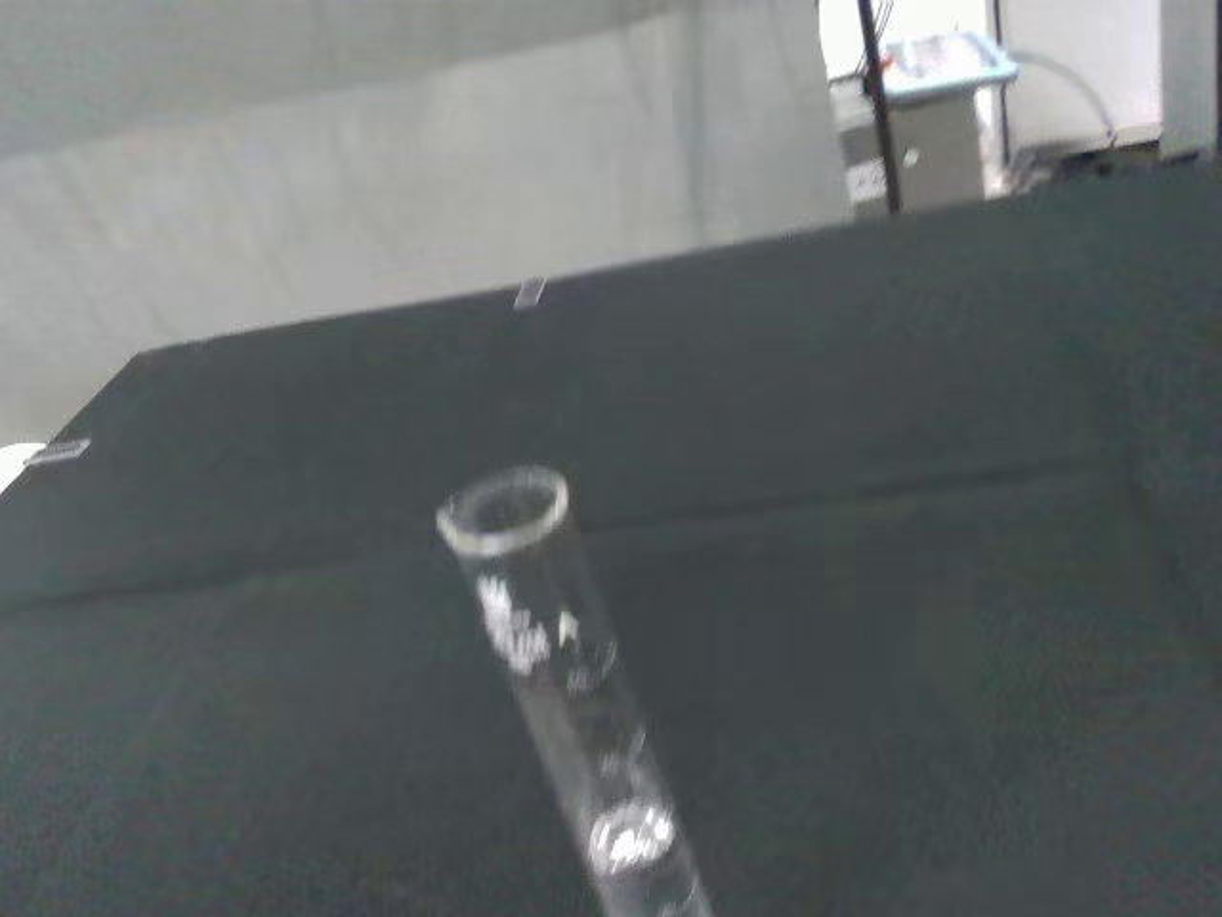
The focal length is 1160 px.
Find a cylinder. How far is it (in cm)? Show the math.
Location: (554, 660)
Opposite edges: (525, 721), (630, 685)
Apparent span = sqrt((630 - 525)^2 + (721 - 685)^2) = 111 px
True span ≈ 2.6 cm
Depth = focal length * true span / apparent span = 1160 * 2.6 / 111 = 27.2 cm
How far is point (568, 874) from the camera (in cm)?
41.0
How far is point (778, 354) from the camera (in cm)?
69.2
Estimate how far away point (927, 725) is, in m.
0.427
